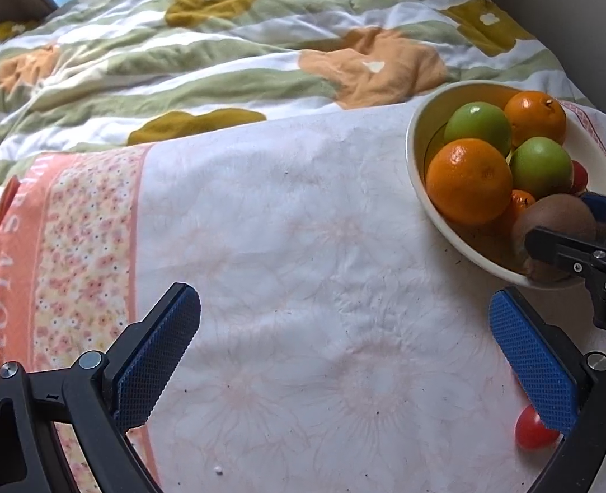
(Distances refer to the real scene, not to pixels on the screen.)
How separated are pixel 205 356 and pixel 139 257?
0.089 metres

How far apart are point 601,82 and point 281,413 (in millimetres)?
1004

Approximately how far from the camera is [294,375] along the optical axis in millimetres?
199

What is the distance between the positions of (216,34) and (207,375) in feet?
2.203

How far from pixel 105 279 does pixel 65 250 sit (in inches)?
2.22

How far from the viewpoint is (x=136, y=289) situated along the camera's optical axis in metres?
0.226

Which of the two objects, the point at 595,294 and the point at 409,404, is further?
the point at 409,404

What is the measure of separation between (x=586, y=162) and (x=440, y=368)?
22.7cm

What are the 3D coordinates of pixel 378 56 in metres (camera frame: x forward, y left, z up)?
(0.569, -0.138, 0.358)

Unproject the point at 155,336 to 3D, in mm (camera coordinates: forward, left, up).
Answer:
(86, 40, -25)

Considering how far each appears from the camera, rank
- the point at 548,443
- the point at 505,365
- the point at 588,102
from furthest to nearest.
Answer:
1. the point at 588,102
2. the point at 505,365
3. the point at 548,443

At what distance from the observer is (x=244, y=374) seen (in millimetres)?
200

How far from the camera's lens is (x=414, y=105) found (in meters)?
0.300

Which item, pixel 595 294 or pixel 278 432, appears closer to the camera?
pixel 595 294

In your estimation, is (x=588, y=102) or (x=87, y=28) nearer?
(x=588, y=102)

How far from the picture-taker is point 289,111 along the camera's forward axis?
518 millimetres

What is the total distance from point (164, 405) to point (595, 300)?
23.9 cm

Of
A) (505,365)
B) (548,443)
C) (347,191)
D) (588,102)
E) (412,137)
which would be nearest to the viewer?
(548,443)

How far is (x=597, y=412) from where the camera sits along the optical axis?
0.045 meters

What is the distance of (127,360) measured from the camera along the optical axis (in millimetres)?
74

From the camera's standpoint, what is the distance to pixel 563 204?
16.1cm

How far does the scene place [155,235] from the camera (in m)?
0.242

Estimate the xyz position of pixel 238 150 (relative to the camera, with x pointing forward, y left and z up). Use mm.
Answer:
(272, 55, 77)
